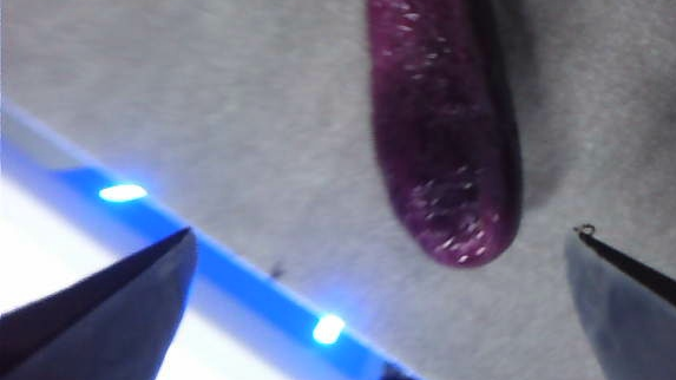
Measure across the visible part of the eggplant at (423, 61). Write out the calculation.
Real span ≈ 3.9 cm
Endpoints: (370, 69), (498, 51)
Span in the image = √((498 − 370)² + (69 − 51)²) = 129 px
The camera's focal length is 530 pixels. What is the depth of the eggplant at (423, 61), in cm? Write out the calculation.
Distance from the camera = focal length × real span / span in the image = 530 × 3.9 / 129 = 16.0 cm
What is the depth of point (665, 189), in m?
0.18
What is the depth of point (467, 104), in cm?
15.3
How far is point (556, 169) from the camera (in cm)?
18.5
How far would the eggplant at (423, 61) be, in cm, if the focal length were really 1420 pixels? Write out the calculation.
Distance from the camera = focal length × real span / span in the image = 1420 × 3.9 / 129 = 42.9 cm
